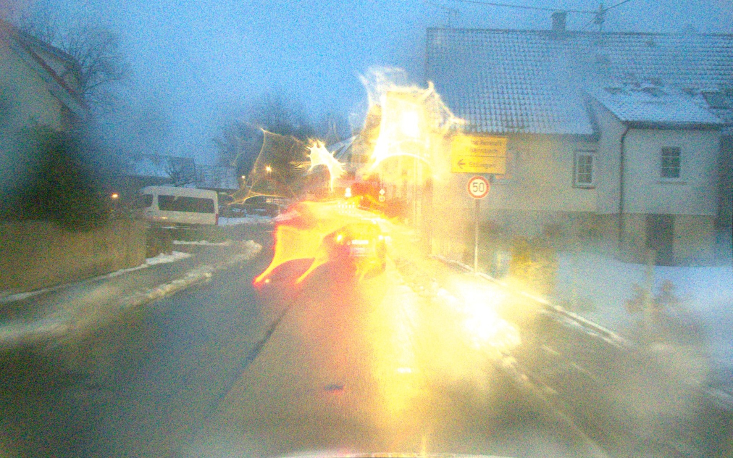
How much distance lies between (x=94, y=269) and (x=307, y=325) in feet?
22.3

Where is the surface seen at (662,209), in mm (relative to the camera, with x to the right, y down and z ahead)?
(9932, -524, 21099)

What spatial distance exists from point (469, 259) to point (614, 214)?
738 centimetres

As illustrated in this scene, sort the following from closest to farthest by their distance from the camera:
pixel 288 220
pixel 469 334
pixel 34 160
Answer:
pixel 469 334
pixel 34 160
pixel 288 220

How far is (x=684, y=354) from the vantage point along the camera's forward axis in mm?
6903

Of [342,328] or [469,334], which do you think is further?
[342,328]

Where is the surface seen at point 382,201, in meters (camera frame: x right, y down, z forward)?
(0.98, -2.25, 61.74)

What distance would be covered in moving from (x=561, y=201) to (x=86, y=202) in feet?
57.9

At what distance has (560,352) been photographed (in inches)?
279

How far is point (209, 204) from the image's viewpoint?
33.5 meters

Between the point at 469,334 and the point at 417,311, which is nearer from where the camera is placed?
the point at 469,334

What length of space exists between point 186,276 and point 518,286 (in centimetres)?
807

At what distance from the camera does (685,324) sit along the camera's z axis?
23.5ft

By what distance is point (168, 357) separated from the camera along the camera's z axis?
7026 millimetres

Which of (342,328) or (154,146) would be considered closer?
(342,328)

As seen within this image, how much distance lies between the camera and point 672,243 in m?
21.0

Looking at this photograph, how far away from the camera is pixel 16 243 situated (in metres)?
10.5

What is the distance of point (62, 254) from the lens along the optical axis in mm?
12151

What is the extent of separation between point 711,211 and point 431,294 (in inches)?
517

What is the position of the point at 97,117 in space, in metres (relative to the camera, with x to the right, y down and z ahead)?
(-7.17, -2.68, 16.03)

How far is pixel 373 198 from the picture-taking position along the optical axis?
7117 centimetres

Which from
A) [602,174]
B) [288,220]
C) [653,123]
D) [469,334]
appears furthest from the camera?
[288,220]

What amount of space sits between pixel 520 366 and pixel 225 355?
333 cm
